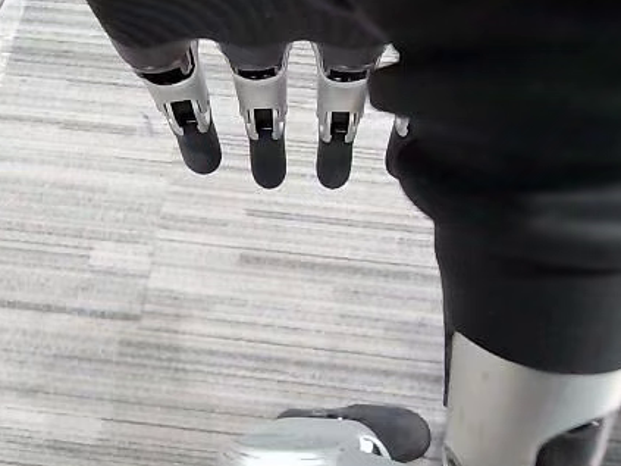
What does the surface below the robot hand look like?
It is a light grey surface with a pattern of darker streaks and stripes.

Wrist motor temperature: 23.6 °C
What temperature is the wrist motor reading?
23.6 °C

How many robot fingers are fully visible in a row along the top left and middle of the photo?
Three fingers

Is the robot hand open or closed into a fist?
Open

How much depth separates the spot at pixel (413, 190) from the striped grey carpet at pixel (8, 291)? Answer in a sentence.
The depth of the striped grey carpet at pixel (8, 291) exceeds that of the spot at pixel (413, 190) by 532 mm.

